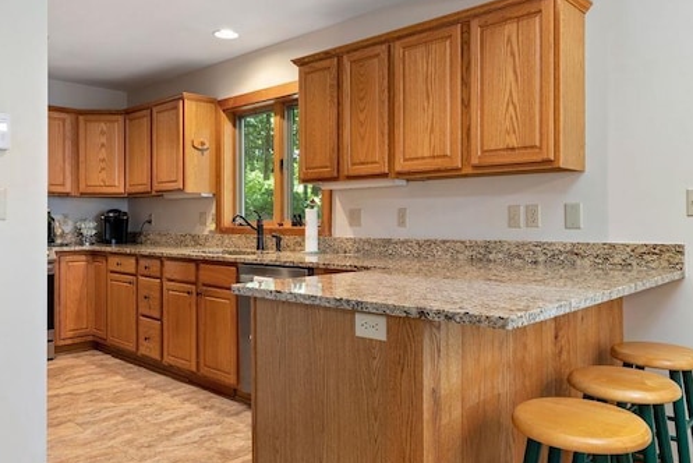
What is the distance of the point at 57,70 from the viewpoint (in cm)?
487

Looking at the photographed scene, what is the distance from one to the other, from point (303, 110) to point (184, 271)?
1377mm

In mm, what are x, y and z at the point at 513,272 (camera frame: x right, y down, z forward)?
(701, 172, 2337)

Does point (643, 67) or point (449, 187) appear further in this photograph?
point (449, 187)

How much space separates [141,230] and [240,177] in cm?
153

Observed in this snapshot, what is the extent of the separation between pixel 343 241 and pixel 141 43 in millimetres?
2144

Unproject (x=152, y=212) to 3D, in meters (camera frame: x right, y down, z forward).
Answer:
(-1.88, -0.18, 5.41)

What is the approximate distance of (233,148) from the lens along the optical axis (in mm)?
4664

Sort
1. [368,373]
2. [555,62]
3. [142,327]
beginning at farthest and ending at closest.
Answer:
[142,327], [555,62], [368,373]

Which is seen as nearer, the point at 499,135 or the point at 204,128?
the point at 499,135

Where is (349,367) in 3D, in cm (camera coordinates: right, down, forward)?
(1, 38, 156)

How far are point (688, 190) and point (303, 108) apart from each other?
2.12 m

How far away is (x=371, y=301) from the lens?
1455mm

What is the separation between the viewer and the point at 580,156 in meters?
2.60

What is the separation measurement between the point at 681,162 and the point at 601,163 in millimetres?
325

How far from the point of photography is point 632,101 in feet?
8.18

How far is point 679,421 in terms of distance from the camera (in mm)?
1923

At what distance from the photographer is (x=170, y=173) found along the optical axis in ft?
15.2

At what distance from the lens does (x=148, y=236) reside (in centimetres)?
543

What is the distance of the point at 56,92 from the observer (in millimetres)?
5207

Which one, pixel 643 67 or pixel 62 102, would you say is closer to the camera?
pixel 643 67

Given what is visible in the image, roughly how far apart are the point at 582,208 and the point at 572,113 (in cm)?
45

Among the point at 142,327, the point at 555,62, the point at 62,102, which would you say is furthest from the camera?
the point at 62,102
